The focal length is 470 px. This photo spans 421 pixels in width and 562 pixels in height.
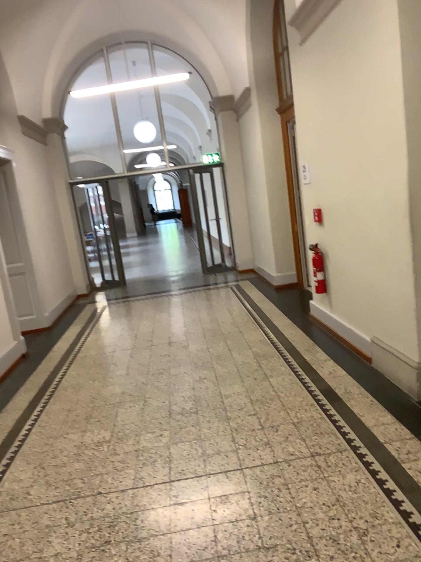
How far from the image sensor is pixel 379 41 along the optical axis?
2926mm

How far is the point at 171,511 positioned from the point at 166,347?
268 cm

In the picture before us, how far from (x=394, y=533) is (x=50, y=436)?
2297 millimetres

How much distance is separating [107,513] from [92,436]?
875 millimetres

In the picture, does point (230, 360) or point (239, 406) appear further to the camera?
point (230, 360)

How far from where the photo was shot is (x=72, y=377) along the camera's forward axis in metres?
4.38

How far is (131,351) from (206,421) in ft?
6.38

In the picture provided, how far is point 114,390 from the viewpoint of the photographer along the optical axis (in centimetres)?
394

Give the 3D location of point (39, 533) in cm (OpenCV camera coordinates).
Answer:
(-84, 125, 229)

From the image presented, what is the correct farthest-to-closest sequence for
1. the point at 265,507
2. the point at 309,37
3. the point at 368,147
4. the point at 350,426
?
the point at 309,37 → the point at 368,147 → the point at 350,426 → the point at 265,507

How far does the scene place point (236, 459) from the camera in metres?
2.67

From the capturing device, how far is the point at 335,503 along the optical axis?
7.23ft

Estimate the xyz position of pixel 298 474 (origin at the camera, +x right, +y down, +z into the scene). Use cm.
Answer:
(46, 103, 245)

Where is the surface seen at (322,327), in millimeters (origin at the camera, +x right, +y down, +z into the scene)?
(1151, 495, 4828)

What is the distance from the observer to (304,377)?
3.70 m

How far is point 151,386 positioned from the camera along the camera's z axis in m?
3.94

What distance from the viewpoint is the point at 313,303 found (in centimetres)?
496

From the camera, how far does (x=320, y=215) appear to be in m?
4.54

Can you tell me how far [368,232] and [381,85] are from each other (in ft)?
3.39

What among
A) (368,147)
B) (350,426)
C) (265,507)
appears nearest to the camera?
(265,507)

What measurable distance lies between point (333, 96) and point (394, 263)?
1.53 meters

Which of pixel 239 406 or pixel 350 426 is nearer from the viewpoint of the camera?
pixel 350 426

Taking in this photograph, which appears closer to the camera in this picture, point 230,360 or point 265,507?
point 265,507
